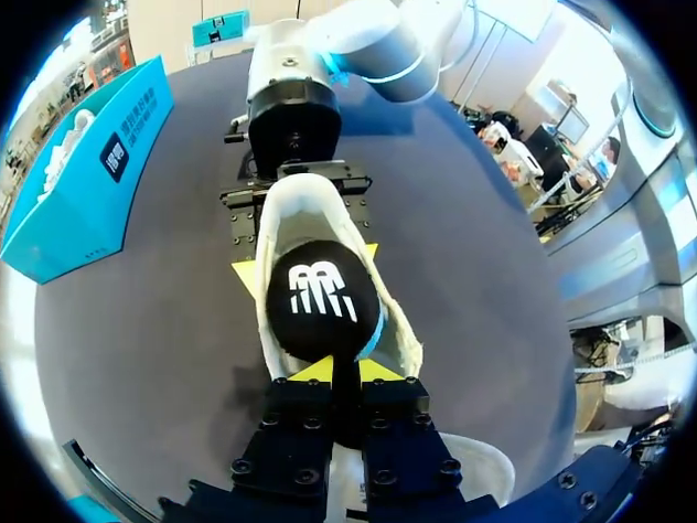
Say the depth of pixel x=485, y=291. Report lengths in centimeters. 25.3
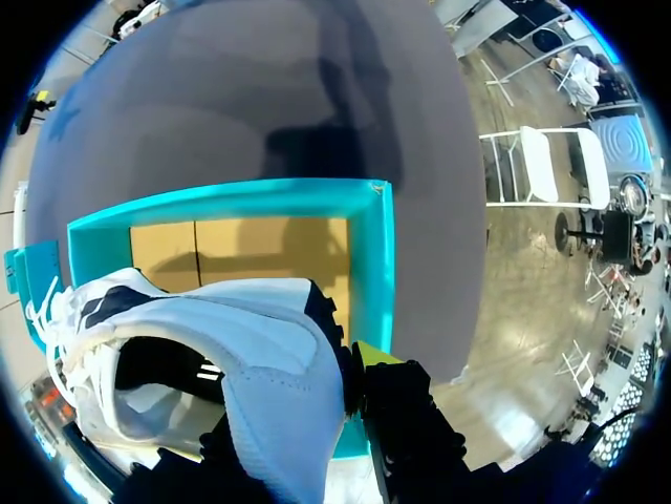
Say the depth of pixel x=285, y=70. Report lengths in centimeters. 24.3
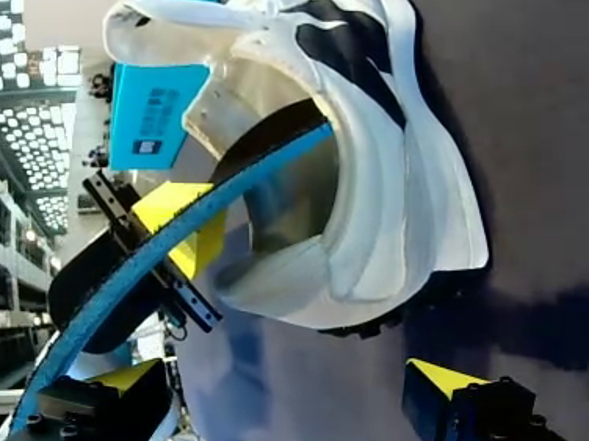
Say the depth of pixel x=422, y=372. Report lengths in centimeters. 9.0
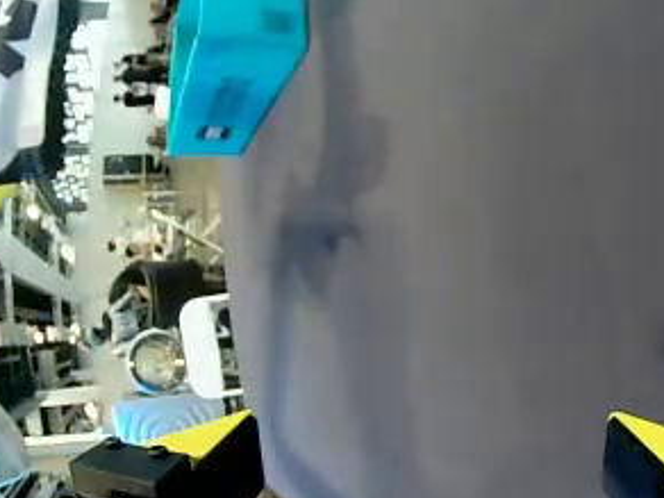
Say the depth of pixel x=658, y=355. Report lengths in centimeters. 18.2
